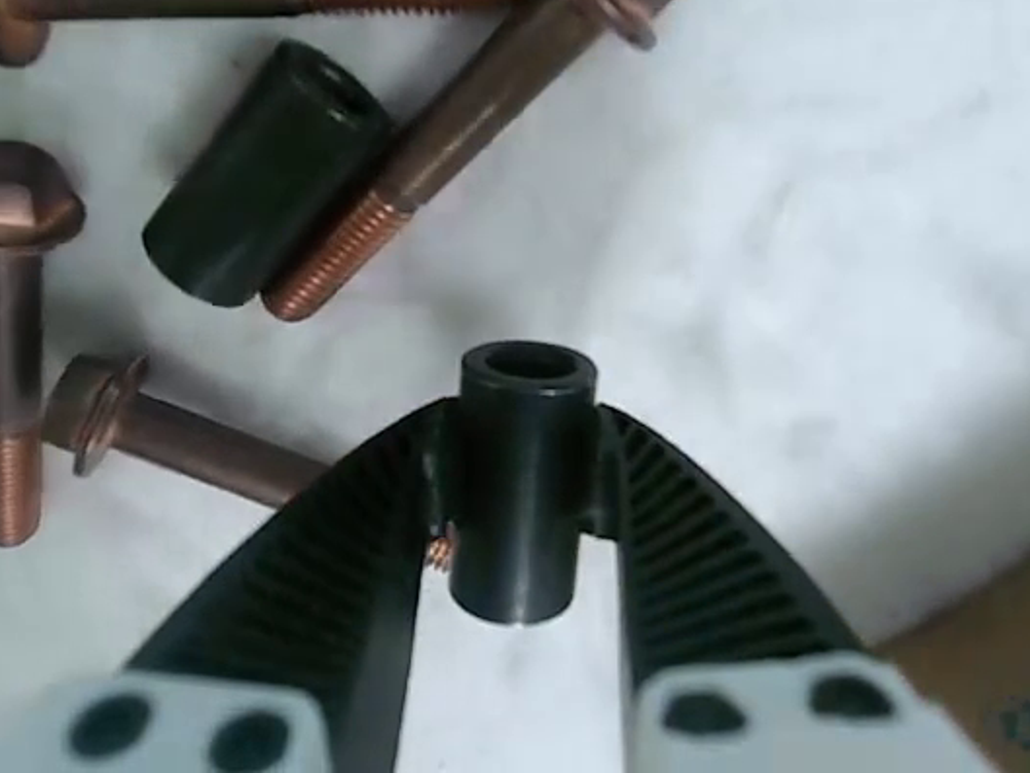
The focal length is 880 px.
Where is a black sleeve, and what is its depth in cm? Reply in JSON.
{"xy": [524, 491], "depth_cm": 11.9}
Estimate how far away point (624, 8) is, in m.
0.111
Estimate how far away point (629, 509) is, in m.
0.107
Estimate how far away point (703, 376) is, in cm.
14.6
